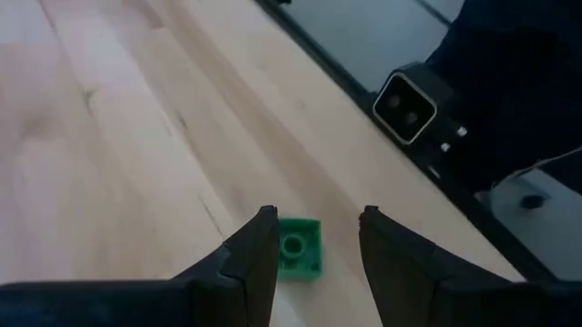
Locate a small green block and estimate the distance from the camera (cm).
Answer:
[298, 247], 17.1 cm

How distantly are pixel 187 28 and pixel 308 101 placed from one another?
0.139m

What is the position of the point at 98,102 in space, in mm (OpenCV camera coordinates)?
(-147, -47, 227)

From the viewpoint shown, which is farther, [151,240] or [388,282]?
[151,240]

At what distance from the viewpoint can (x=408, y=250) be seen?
0.070 metres

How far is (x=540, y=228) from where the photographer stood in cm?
21.8

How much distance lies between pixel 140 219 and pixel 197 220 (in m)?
0.035

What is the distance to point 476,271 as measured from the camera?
0.201 feet

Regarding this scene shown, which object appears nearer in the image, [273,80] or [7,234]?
[7,234]

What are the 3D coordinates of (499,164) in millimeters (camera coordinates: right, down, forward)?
(153, 1, 216)

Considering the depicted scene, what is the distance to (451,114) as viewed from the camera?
0.202 metres

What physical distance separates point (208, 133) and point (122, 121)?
63 millimetres

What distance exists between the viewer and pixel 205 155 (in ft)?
0.707

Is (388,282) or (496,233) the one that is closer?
(388,282)

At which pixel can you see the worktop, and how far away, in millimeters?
[106,164], 202 millimeters

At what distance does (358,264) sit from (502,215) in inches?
4.79

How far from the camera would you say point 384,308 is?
0.082 m

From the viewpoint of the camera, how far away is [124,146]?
21.1 centimetres

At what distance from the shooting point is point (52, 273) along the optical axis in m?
0.165
